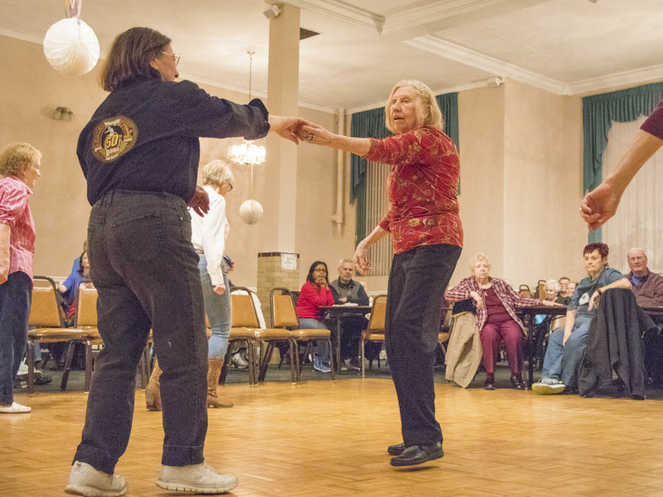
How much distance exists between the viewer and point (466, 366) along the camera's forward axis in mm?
6313

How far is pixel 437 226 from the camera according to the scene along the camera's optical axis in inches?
108

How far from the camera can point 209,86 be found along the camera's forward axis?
1164 cm

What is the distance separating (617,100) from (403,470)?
10.1 meters

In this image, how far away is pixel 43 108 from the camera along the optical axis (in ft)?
31.9

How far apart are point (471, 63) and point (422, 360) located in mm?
8681

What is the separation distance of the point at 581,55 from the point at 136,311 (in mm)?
9668

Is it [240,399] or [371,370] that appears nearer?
[240,399]

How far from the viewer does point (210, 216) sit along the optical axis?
4.12 m

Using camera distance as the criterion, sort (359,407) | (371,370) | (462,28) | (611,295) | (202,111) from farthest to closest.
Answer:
(462,28) → (371,370) → (611,295) → (359,407) → (202,111)

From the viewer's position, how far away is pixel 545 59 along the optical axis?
1078cm

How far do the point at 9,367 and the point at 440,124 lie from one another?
8.48ft

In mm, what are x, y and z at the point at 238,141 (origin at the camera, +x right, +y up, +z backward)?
(-1371, 1588, -11601)

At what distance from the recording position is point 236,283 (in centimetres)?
1137

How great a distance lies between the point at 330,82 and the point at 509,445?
359 inches

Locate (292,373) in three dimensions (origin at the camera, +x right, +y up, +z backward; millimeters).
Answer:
(-328, -1046, -6563)

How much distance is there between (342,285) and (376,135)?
4.53 metres

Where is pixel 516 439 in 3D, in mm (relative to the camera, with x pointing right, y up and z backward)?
(784, -809, -3312)

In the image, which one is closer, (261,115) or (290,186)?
(261,115)

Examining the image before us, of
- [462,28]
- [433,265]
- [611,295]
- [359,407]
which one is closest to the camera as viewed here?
[433,265]

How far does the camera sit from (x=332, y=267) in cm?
1281

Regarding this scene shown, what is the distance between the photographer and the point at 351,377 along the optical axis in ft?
23.4

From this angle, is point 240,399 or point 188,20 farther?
point 188,20
